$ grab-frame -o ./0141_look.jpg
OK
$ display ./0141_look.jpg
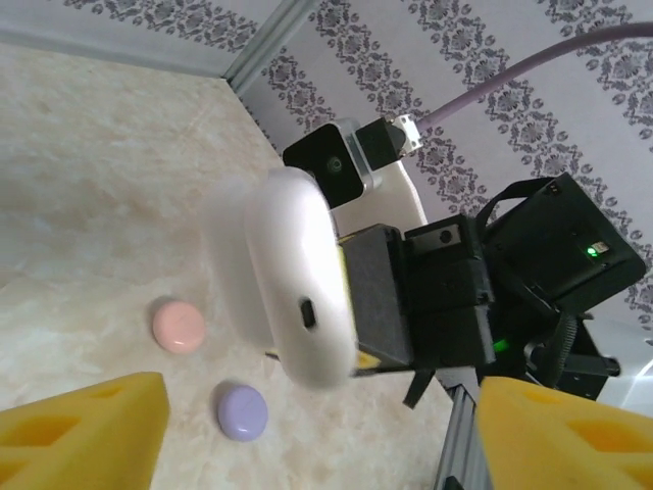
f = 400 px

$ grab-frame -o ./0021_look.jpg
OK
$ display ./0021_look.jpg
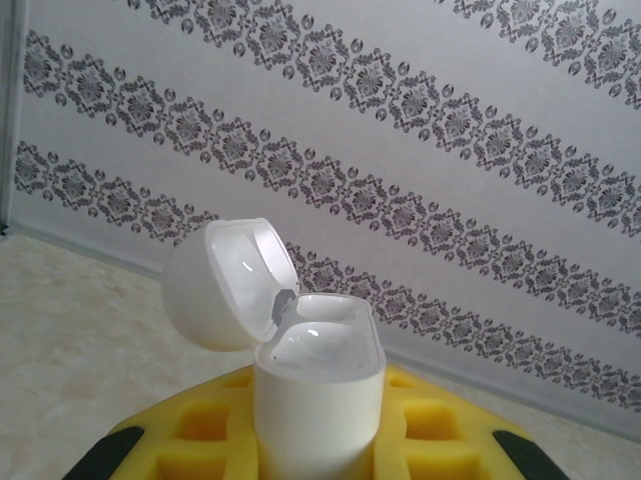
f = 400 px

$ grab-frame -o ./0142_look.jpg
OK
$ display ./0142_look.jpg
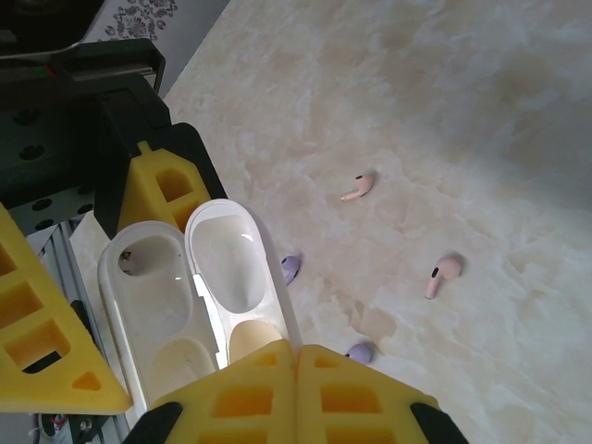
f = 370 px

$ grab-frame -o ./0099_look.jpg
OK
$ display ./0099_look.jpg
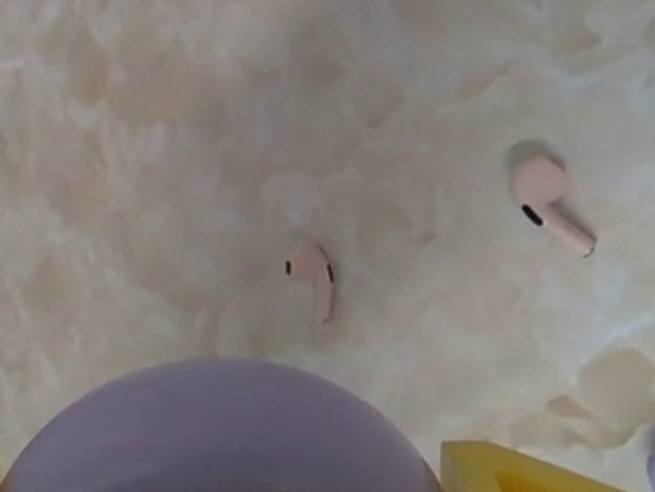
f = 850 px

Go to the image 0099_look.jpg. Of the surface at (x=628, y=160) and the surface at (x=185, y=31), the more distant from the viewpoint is the surface at (x=185, y=31).
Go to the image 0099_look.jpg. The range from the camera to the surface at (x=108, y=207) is 42.5 cm.
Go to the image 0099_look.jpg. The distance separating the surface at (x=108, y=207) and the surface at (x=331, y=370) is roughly 15.2 cm.
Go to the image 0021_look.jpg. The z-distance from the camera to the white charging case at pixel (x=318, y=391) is 5.7 cm.
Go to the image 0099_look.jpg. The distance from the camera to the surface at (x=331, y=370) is 35.1 cm.
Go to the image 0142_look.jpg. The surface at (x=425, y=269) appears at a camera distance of 27.1 cm.
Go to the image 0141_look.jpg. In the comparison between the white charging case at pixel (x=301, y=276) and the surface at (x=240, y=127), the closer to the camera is the white charging case at pixel (x=301, y=276).
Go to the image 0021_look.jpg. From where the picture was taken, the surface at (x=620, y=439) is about 66.7 cm away.
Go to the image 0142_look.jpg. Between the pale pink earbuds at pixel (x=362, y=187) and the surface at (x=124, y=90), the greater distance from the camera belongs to the pale pink earbuds at pixel (x=362, y=187).
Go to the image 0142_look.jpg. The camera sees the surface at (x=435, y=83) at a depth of 31.7 cm.
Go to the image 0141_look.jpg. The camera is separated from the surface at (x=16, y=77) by 40.0 cm.
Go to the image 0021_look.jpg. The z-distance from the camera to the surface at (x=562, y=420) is 64.5 cm.
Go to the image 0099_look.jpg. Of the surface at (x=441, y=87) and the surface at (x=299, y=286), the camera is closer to the surface at (x=441, y=87).
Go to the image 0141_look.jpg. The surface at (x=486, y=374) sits 25.5 cm from the camera.
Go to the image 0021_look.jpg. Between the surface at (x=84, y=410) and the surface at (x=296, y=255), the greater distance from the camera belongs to the surface at (x=296, y=255).
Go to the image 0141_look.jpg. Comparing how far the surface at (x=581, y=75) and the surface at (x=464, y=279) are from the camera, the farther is the surface at (x=581, y=75).
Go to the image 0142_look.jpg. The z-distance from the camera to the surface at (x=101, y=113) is 11.0 cm.
